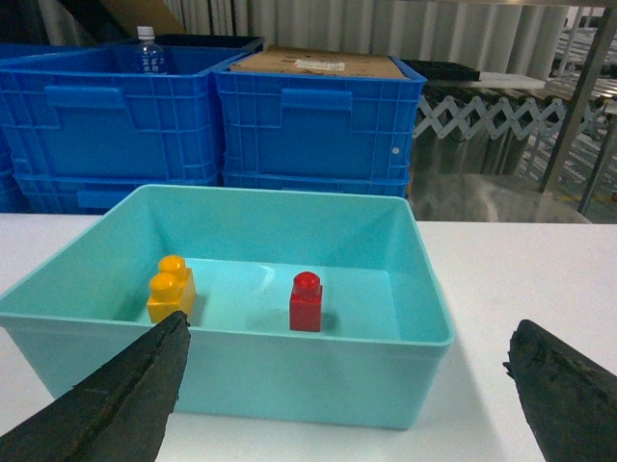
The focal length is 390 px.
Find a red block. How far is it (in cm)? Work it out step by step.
Pixel: (306, 303)
Opposite edges: (289, 301), (321, 301)
Size in the image = 321 - 289 = 32 px
Actual size ≈ 3.0 cm
Distance = focal length × actual size / size in the image = 390 × 3.0 / 32 = 36.6 cm
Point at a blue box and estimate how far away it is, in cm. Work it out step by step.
Pixel: (290, 370)
Opposite edges: (16, 285), (449, 317)
Size in the image = √((449 - 16)² + (317 - 285)²) = 434 px
Actual size ≈ 30.7 cm
Distance = focal length × actual size / size in the image = 390 × 30.7 / 434 = 27.6 cm
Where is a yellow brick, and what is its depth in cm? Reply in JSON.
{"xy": [172, 292], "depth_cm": 35.6}
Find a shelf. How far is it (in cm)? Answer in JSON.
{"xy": [578, 107], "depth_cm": 98.7}
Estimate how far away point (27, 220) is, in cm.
57.8
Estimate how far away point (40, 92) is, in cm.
52.9
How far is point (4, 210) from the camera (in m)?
0.618
